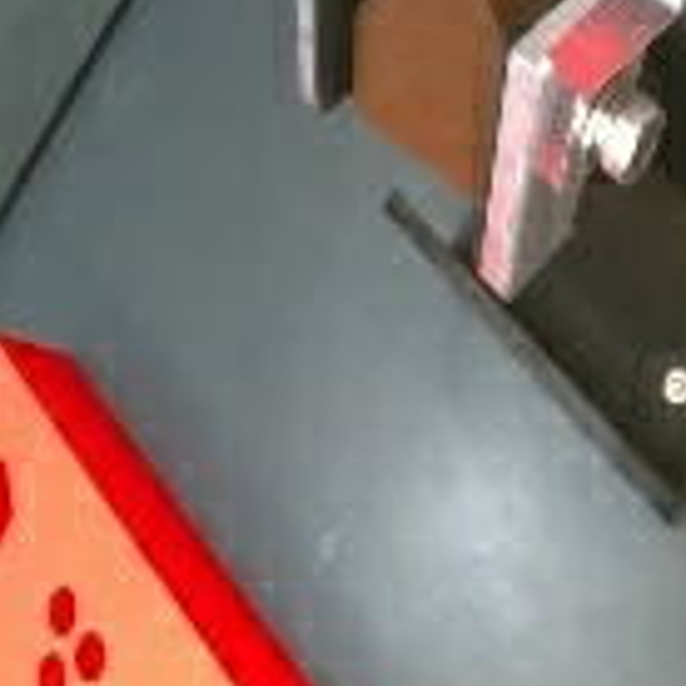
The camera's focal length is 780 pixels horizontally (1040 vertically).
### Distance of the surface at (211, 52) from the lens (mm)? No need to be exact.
393 millimeters

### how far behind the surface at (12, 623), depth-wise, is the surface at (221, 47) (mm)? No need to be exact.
55 millimeters

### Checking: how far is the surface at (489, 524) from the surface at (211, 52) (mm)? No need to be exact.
222 millimeters

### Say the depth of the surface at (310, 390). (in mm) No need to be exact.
349 millimeters

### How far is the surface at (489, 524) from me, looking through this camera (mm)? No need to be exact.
312 millimeters

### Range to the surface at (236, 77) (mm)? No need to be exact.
385 millimeters

